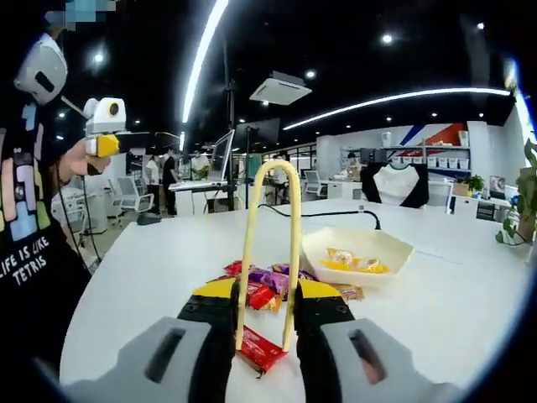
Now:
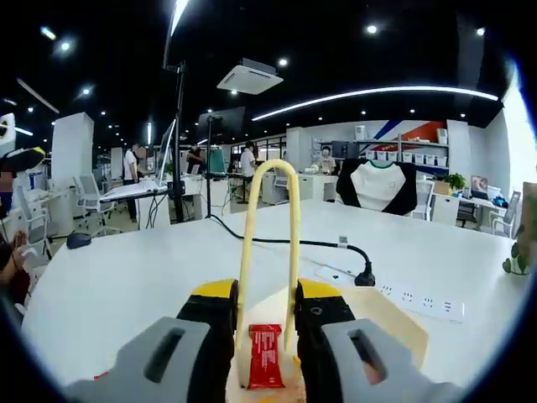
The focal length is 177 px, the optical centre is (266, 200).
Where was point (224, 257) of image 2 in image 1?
[282, 225]
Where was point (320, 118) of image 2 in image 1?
[348, 126]
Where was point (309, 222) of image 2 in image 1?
[339, 210]
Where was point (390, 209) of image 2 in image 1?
[406, 204]
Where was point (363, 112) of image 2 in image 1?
[389, 119]
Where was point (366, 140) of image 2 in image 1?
[392, 147]
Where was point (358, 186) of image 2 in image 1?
[380, 185]
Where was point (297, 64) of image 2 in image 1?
[323, 75]
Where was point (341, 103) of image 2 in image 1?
[366, 111]
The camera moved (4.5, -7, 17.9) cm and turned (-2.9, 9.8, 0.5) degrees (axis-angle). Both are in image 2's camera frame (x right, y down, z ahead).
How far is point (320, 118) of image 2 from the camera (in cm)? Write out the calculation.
In image 1: (348, 126)
Lens distortion: too large to triangulate
Estimated depth: about 496.2 cm
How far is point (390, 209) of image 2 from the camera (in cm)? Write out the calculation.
In image 1: (406, 204)
Lens distortion: too large to triangulate
Estimated depth: about 69.6 cm
